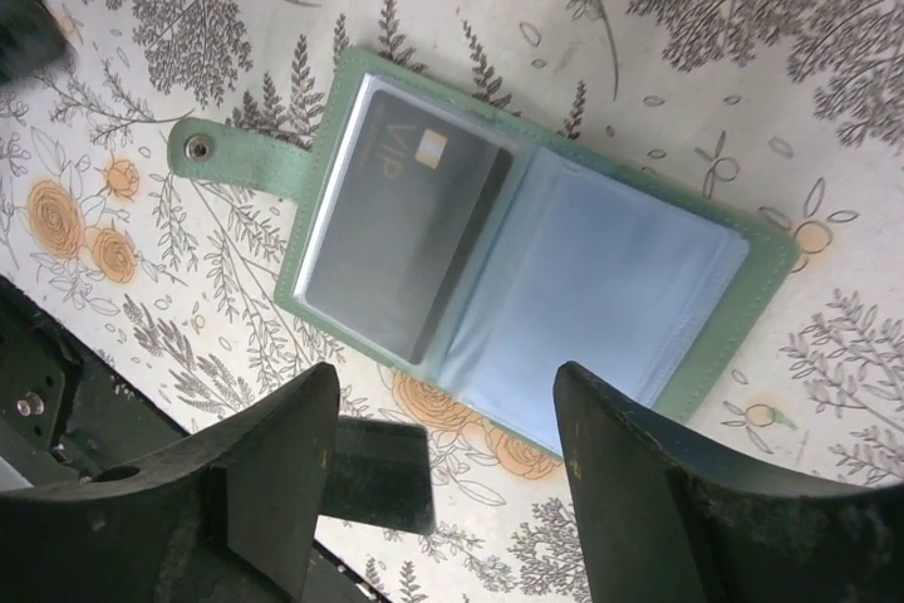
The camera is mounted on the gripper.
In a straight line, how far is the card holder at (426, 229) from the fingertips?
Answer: It's 61mm.
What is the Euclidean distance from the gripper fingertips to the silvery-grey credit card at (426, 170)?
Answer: Around 74mm to the silvery-grey credit card.
